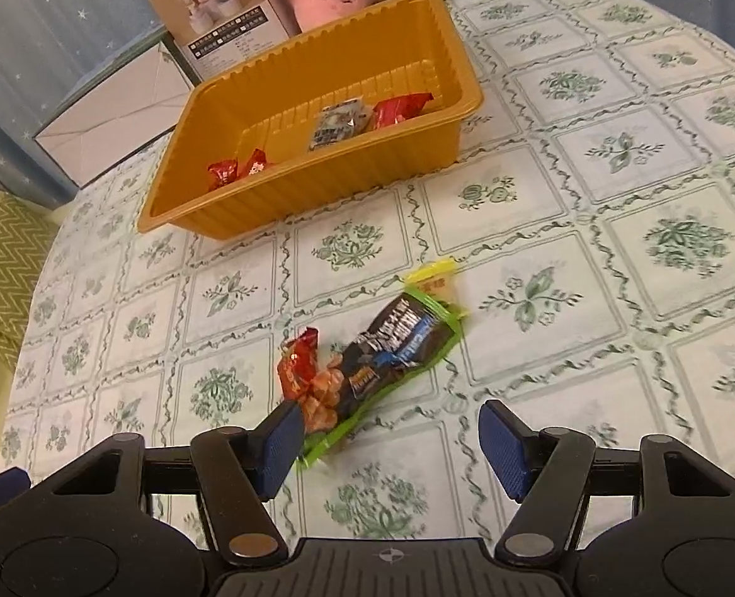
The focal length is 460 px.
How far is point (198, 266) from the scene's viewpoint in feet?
1.245

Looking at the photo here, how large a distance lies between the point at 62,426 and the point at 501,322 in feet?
1.245

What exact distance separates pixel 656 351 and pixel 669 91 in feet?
0.708

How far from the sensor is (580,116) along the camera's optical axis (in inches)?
11.66

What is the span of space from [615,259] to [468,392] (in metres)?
0.108

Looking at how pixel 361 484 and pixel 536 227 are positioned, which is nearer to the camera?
pixel 361 484

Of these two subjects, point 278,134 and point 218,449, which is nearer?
point 218,449

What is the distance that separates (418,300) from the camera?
249 mm

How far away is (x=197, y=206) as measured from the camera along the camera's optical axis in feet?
1.013

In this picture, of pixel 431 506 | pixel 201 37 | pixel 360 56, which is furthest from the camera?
pixel 201 37

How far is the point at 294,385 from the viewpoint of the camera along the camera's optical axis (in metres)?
0.252

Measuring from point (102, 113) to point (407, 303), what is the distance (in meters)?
0.554

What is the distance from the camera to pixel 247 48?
53.0cm

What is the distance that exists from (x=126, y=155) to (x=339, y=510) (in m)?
0.601

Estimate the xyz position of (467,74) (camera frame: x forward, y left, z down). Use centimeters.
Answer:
(26.9, -6.2, -14.1)

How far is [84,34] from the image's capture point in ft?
2.545

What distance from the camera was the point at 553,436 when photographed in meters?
0.090

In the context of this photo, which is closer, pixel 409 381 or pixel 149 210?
pixel 409 381

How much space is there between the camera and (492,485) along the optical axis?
0.196 m

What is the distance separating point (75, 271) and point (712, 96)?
653 millimetres

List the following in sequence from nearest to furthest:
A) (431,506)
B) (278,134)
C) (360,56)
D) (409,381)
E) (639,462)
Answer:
1. (639,462)
2. (431,506)
3. (409,381)
4. (360,56)
5. (278,134)

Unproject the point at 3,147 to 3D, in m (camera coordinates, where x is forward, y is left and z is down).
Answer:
(1.062, 1.118, -0.454)

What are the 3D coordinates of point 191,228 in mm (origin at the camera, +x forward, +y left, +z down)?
(357, 141, -56)
